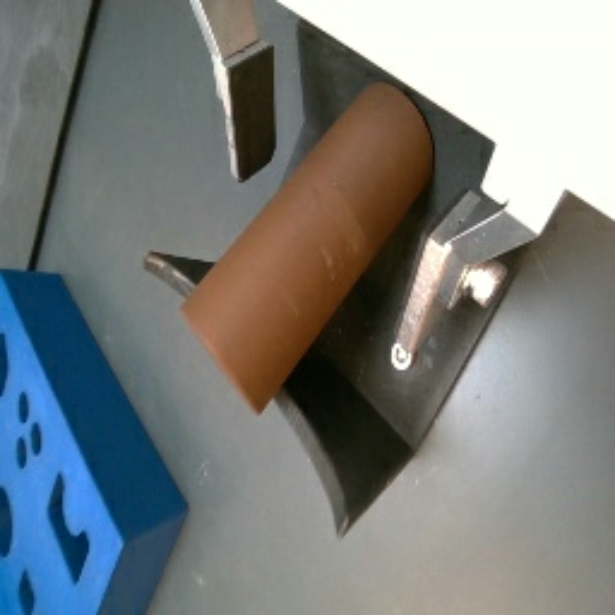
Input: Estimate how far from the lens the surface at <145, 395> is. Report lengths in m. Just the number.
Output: 0.288
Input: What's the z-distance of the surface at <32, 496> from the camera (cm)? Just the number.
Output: 27.9
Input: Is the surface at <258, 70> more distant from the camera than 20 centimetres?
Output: No
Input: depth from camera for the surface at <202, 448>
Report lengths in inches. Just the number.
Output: 10.0
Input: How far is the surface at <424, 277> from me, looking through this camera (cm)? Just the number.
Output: 11.7
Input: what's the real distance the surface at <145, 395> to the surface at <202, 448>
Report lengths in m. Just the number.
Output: 0.067
